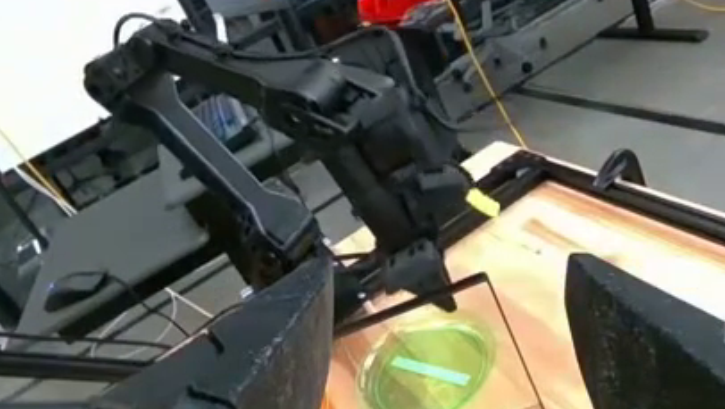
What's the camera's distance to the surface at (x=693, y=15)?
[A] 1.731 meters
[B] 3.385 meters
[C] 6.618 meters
[B]

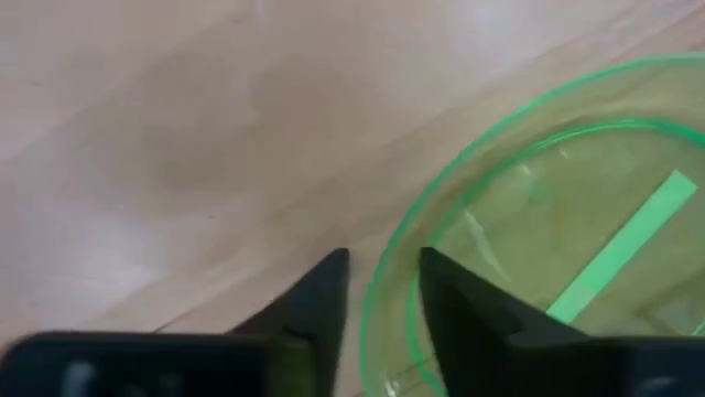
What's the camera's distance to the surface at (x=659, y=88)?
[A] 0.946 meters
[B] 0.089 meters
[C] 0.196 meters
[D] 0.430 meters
[B]

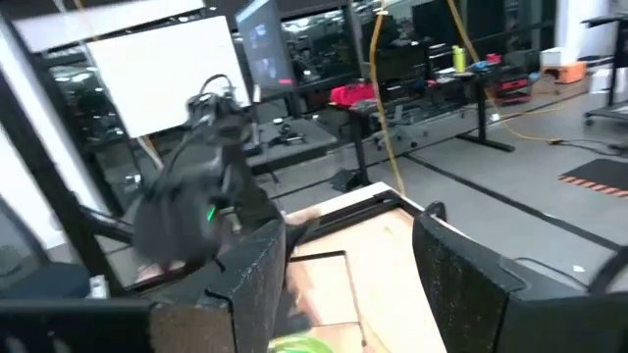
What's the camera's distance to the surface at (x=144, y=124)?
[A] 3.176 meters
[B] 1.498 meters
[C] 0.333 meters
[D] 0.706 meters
[A]

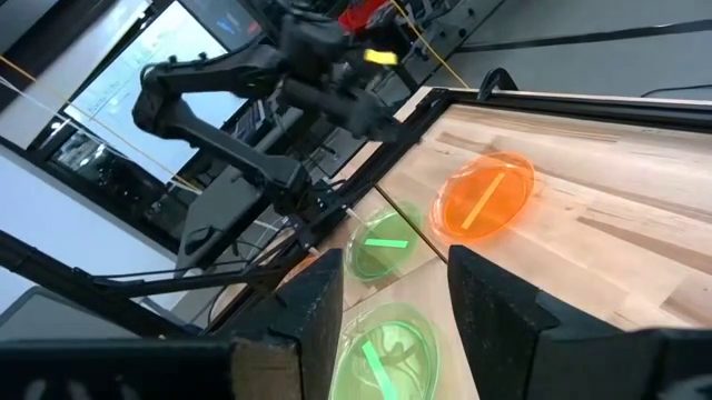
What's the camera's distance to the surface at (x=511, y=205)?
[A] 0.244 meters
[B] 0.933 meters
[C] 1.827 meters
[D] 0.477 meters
[D]

